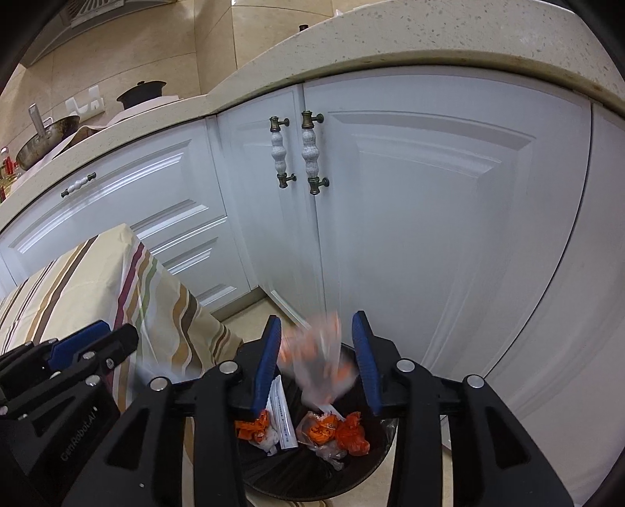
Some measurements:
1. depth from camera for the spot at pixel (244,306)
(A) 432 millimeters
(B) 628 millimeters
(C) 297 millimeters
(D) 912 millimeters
D
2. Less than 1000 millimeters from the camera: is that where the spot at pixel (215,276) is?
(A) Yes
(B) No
A
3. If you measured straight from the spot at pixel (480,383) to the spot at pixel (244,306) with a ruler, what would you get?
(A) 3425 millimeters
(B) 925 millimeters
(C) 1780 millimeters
B
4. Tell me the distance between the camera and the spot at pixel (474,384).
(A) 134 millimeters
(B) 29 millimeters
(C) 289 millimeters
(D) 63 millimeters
D
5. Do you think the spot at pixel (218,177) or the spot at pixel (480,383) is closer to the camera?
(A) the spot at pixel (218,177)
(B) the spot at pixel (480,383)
B
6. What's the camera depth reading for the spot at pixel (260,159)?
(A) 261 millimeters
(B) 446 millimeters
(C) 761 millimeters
B
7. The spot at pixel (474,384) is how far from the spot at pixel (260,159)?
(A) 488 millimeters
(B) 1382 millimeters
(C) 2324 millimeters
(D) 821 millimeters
A
